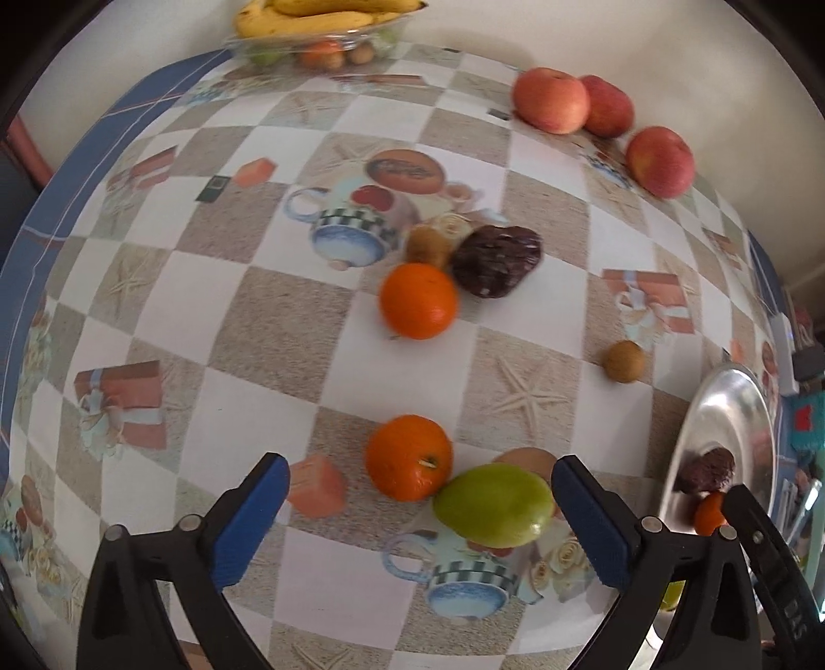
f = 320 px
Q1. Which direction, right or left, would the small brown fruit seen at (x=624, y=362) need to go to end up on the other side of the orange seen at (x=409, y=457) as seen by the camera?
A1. left

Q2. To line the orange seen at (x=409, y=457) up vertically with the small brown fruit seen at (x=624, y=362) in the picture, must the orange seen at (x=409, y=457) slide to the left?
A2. no

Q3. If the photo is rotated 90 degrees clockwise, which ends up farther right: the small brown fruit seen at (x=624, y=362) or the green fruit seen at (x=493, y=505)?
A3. the small brown fruit

